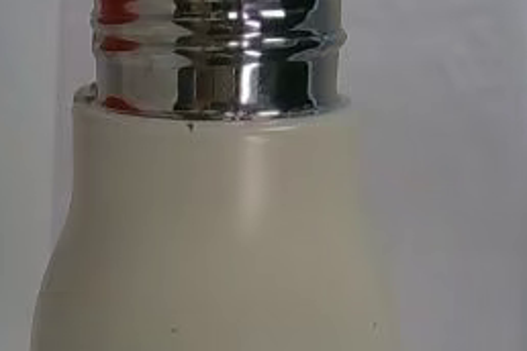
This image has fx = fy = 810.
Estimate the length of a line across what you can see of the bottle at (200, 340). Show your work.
True size ≈ 6.3 cm
Edges: (33, 340), (395, 340)
Size in pixels = 395 - 33 = 362 px
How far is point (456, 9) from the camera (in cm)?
51.7
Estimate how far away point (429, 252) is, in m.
0.52
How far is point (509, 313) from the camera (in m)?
0.51
